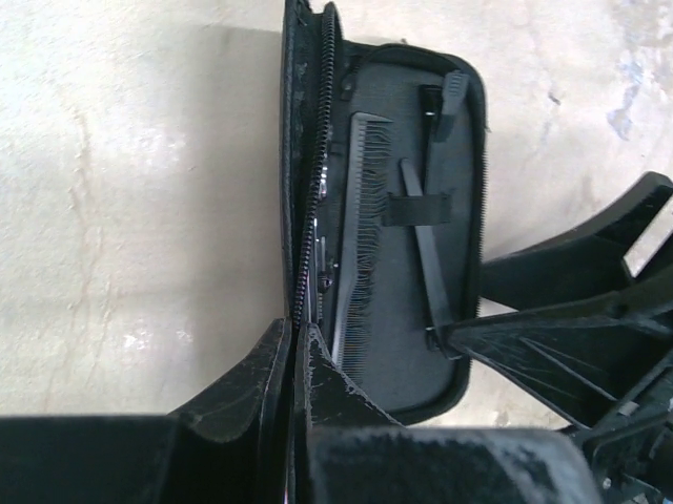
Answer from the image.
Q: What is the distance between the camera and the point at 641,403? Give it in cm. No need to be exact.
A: 21 cm
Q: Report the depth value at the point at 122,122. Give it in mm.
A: 188 mm
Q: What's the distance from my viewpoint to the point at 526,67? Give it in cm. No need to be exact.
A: 29 cm
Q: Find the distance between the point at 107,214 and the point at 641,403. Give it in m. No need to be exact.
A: 0.26 m
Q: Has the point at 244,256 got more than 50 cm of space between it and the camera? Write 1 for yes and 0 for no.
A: 0
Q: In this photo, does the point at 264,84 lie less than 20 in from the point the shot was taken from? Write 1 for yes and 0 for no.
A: 1
